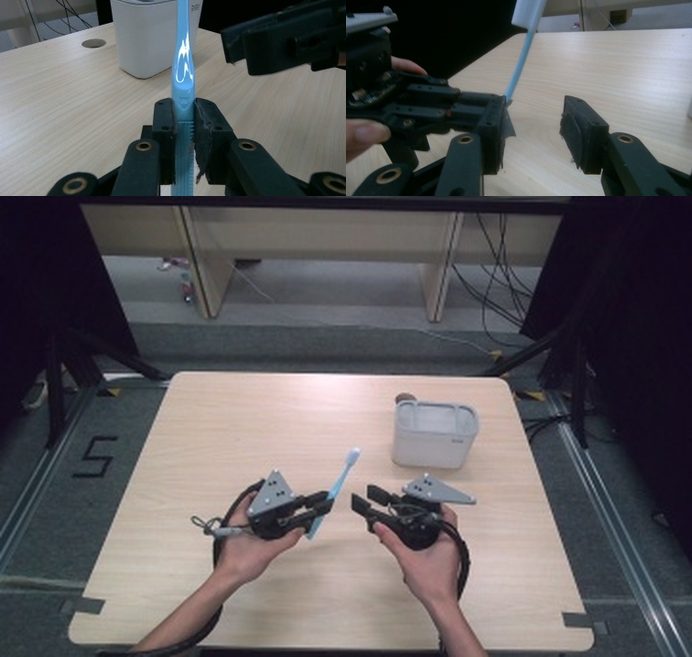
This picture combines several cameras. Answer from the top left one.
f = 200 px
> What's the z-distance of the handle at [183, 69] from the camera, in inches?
I'd estimate 3.7 in.
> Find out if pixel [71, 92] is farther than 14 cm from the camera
yes
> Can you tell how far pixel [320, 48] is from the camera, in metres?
Depth: 0.098 m.
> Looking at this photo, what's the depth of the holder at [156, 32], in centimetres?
That's 27.5 cm.
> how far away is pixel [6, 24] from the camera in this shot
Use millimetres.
That's 1206 mm.
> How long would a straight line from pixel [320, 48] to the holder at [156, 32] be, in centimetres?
I'd say 21.1 cm.
